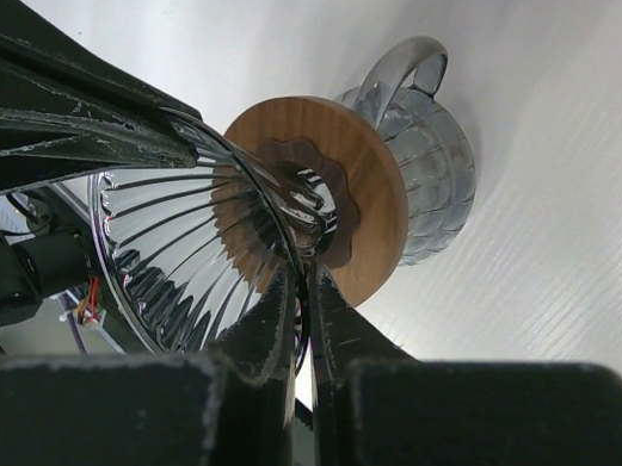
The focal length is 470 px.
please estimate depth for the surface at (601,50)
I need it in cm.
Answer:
About 21.6 cm
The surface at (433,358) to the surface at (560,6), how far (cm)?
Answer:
About 21.7 cm
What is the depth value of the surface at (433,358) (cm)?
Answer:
About 31.2 cm
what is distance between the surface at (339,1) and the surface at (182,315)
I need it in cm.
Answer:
About 20.7 cm
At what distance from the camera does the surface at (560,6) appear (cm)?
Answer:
About 22.0 cm
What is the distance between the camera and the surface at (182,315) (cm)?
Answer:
About 19.3 cm
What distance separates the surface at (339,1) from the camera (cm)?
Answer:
About 27.9 cm
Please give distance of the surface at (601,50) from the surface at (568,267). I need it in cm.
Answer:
About 11.0 cm
